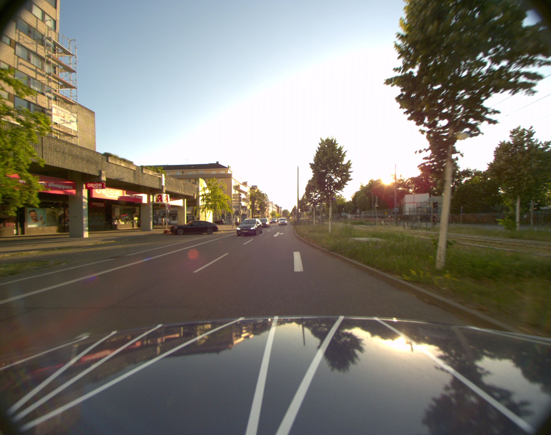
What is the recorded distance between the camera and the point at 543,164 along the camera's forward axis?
1225cm

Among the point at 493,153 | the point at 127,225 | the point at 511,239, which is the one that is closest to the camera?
the point at 511,239

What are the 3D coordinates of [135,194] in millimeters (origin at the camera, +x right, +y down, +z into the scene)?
(-14696, -2615, 20129)

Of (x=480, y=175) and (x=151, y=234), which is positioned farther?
(x=480, y=175)

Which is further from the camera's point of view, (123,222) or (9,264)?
(123,222)

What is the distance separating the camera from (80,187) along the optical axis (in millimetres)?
15040

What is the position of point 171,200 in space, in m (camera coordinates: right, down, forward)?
(-14.22, -2.60, 26.23)

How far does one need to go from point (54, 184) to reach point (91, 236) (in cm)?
536

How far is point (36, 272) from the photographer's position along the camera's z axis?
662 cm

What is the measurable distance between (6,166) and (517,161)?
86.4ft

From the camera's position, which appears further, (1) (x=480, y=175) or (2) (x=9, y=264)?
(1) (x=480, y=175)

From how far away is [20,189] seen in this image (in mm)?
7288

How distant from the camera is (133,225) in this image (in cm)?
2660

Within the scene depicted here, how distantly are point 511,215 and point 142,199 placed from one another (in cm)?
3221

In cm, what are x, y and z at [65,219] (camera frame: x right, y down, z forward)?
(-2030, -3, 1863)

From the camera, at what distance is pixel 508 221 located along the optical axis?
13.8 meters

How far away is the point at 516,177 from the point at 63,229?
126 ft

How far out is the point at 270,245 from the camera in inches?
445

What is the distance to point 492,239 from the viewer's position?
11.6 meters

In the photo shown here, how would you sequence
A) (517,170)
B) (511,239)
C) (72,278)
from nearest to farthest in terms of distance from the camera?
1. (72,278)
2. (511,239)
3. (517,170)

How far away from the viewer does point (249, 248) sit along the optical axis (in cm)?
1072

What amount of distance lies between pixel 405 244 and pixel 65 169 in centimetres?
2005

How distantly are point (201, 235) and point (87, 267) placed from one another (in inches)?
501
